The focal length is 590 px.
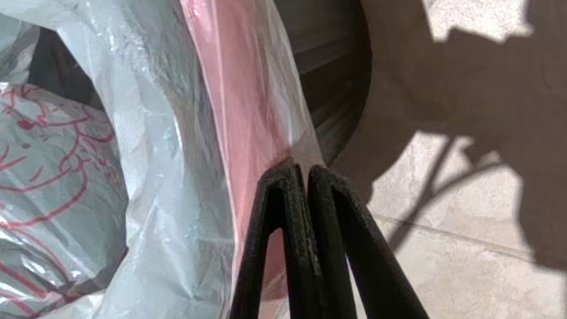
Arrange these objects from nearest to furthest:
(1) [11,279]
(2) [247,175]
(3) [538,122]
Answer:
1. (2) [247,175]
2. (1) [11,279]
3. (3) [538,122]

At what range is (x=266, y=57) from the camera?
0.463 feet

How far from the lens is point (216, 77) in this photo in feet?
0.437

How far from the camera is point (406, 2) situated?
0.378 meters

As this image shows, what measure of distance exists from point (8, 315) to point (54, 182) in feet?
0.215

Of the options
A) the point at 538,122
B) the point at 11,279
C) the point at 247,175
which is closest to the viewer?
the point at 247,175

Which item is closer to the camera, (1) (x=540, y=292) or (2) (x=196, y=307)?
(2) (x=196, y=307)

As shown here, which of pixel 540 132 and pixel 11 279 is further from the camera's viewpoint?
pixel 540 132

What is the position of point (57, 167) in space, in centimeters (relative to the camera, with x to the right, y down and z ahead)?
(-10.7, 0.4, 27.6)

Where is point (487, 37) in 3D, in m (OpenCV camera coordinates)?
(0.123, -0.072, 0.366)

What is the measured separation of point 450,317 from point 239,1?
34.2 cm

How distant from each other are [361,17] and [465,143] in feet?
0.341

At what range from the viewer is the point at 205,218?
0.137 m

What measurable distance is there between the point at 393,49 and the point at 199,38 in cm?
27.4

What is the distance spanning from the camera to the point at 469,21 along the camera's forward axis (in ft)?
1.203

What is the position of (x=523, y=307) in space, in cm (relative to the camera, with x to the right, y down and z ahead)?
(16.3, 10.0, 39.7)

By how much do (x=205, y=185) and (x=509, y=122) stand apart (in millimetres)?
286

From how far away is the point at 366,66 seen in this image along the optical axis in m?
0.385

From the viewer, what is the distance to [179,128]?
13.2cm

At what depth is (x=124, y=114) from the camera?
0.451 ft

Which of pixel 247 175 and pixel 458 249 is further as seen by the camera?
pixel 458 249

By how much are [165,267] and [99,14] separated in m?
0.060

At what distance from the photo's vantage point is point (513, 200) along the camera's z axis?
0.383m
